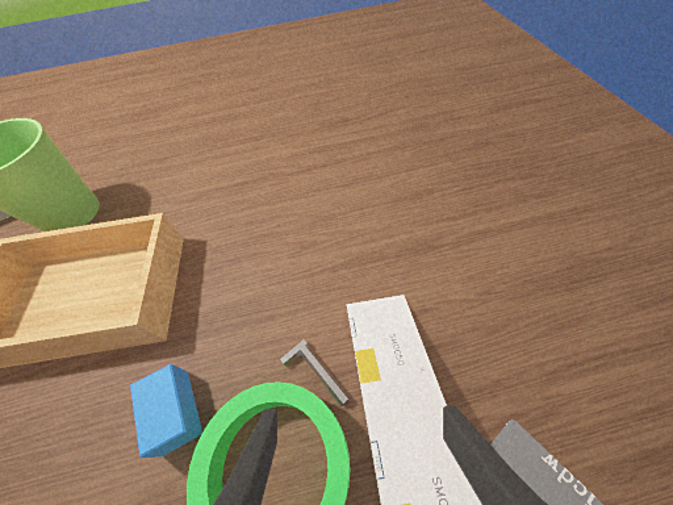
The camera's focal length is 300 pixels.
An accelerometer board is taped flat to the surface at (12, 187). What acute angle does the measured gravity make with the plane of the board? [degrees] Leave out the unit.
8
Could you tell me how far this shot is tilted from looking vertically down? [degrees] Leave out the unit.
33
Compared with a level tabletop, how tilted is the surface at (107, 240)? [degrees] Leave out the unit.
90
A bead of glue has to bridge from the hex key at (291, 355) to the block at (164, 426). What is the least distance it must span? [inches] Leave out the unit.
3
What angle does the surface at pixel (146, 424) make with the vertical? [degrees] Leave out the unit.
90
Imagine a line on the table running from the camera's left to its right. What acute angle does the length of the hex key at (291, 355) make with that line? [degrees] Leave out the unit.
49
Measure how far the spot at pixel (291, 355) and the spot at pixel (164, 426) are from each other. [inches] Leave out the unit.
4
